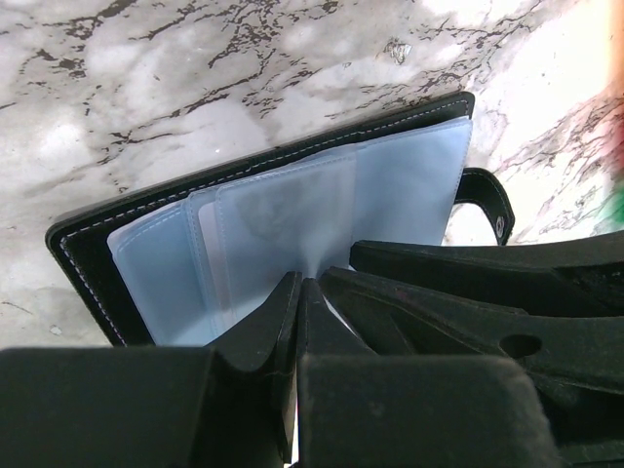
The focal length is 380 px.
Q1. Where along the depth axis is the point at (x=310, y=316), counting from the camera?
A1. 9.9 centimeters

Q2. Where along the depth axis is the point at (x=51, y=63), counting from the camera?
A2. 8.3 centimeters

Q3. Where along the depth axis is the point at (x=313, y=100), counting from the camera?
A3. 12.3 centimeters

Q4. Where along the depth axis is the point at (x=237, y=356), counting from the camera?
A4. 7.3 centimeters

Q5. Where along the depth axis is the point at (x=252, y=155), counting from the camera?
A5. 12.2 centimeters

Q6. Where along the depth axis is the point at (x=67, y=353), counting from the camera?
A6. 3.3 centimeters

